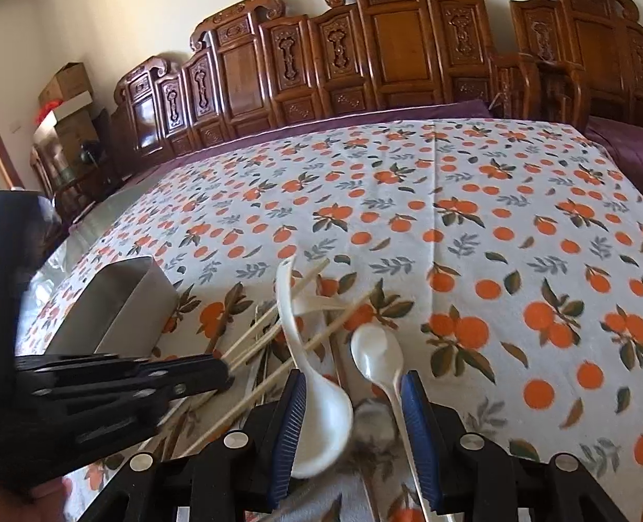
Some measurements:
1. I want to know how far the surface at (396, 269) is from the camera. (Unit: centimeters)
Depth: 27 cm.
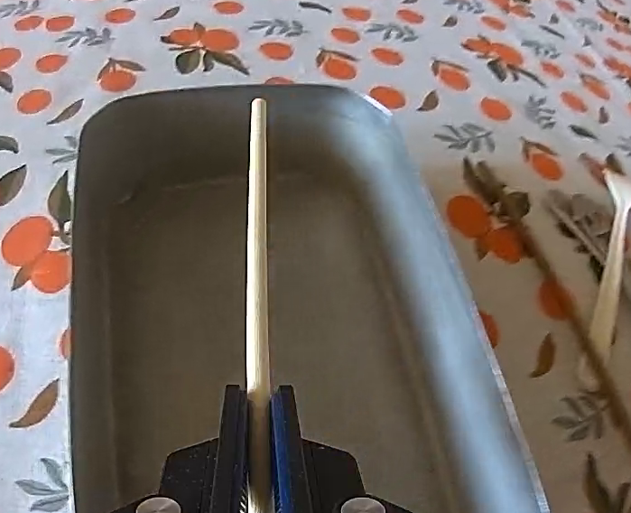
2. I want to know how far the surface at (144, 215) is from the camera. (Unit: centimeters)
Depth: 23 cm.
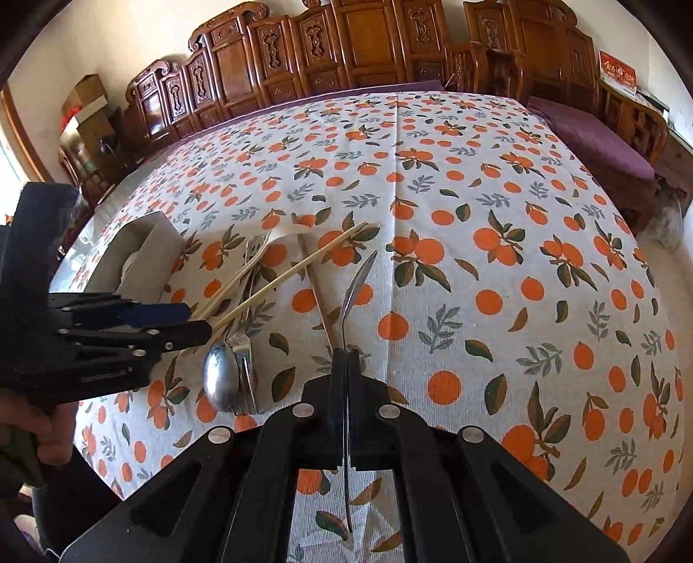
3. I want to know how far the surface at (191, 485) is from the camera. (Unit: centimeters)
Depth: 5 cm.
